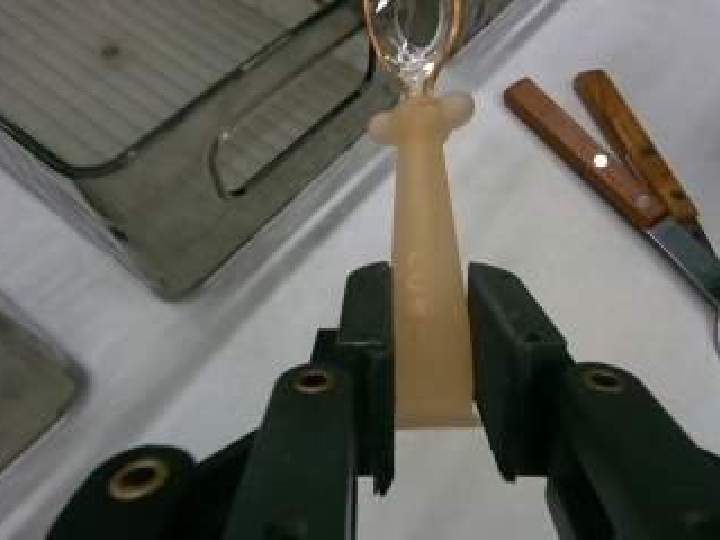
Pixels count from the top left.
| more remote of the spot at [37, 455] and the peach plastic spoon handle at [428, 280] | the spot at [37, 455] |
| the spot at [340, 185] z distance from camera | 0.22 m |
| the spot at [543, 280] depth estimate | 0.20 m |
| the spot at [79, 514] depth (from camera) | 0.05 m |
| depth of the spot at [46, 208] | 0.21 m |
